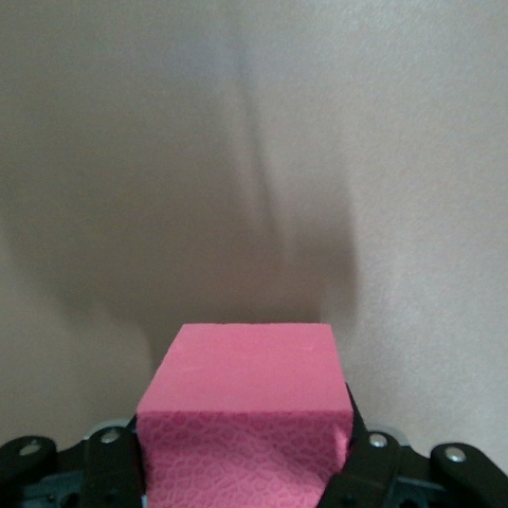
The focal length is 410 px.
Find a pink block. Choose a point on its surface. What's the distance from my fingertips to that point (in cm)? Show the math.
Where the fingertips would meet: pixel (254, 413), depth ~ 16.4 cm
Pink block: pixel (246, 412), depth ~ 10.9 cm
Forward = object depth - fingertip depth = 10.9 - 16.4 = -5.5 cm
Right of the fingertips ~ 0.1 cm
Down from the fingertips ~ -2.1 cm
Distance = sqrt(forward**2 + right**2 + down**2) = sqrt((-5.5)**2 + 0.1**2 + (-2.1)**2) = 5.9 cm
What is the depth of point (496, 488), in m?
0.094
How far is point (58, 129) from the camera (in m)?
0.167
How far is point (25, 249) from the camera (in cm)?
17.8
